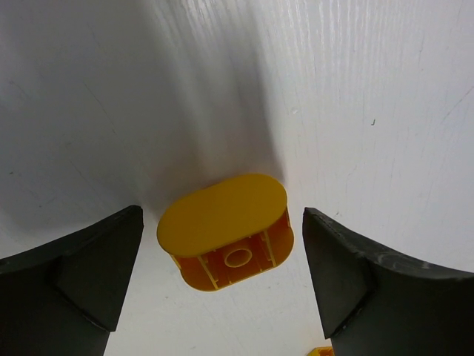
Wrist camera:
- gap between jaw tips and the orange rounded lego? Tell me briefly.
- The gap is 0.9 in.
